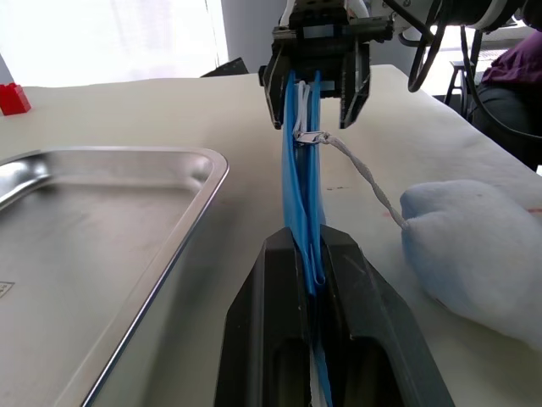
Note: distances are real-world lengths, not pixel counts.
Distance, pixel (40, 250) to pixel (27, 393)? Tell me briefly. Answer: Somewhere around 4.5 inches.
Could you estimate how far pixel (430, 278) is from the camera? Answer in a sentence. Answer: I'd estimate 5.5 inches.
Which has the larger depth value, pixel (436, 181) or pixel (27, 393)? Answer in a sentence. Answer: It would be pixel (436, 181).
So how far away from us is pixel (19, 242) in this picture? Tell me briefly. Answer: Close to 9.3 inches.
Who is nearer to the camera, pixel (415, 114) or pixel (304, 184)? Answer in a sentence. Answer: That's pixel (304, 184).
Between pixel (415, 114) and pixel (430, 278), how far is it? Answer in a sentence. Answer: That's roughly 11.7 inches.
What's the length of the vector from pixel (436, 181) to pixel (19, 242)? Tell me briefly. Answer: About 12.4 inches apart.
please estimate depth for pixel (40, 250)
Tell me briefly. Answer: Approximately 8.9 inches.
